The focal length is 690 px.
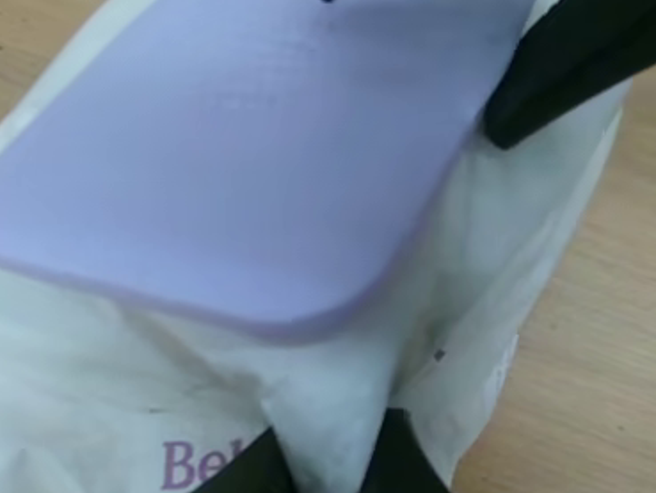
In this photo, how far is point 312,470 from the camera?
103 millimetres

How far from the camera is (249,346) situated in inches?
4.24

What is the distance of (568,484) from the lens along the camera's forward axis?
164 mm

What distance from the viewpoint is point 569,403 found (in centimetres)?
17.5

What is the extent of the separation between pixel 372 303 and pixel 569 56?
4.6 centimetres

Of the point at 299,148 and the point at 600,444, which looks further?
the point at 600,444

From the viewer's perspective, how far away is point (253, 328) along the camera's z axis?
93 millimetres

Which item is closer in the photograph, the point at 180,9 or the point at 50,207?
the point at 50,207

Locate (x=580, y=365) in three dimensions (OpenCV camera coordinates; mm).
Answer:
(69, 33, 181)

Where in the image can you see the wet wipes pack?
[104,396]

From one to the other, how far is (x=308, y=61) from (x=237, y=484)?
68 mm

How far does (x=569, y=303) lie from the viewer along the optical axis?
19.1 centimetres

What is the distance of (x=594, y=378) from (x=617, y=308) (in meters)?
0.024

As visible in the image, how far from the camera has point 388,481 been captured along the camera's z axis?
0.302ft

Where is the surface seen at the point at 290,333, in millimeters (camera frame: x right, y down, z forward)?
(-5, 12, 95)

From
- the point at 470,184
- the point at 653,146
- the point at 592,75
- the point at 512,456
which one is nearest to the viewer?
the point at 592,75

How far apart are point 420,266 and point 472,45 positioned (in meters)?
0.037

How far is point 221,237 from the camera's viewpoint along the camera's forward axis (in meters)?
0.099
